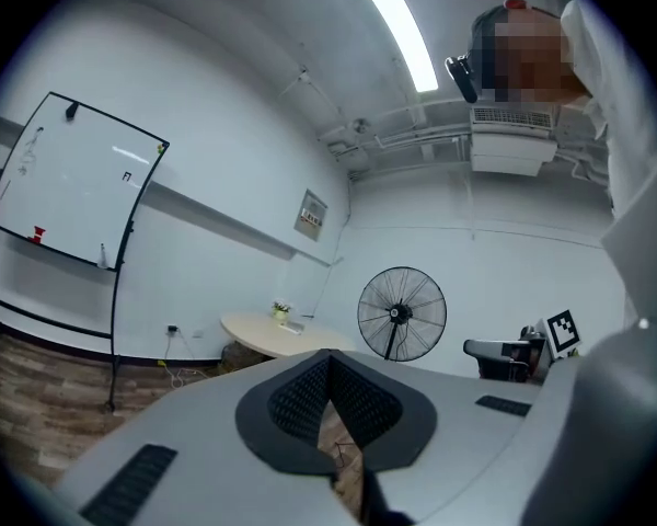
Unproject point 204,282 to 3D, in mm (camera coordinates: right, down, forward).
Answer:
(-1144, 173, 1308)

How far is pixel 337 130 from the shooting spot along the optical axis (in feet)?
6.00

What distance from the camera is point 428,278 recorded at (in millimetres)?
1192

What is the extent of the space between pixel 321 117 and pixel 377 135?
0.76 meters

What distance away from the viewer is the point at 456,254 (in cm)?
165.8

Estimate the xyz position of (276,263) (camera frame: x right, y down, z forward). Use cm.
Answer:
(-62.6, 0.6, 194.3)

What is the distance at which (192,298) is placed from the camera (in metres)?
1.22

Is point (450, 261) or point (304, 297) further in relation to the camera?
point (304, 297)

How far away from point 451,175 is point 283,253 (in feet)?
8.30

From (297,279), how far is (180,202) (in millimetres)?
1527

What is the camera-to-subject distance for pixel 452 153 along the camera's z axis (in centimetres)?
182.6

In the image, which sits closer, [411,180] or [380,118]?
[380,118]

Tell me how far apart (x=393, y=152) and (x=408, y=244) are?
4.809ft

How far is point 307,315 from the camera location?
89.82 inches

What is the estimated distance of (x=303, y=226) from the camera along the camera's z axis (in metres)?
2.08

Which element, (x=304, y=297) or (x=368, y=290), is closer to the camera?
(x=368, y=290)

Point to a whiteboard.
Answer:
[70, 183]

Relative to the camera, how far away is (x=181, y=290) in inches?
45.09
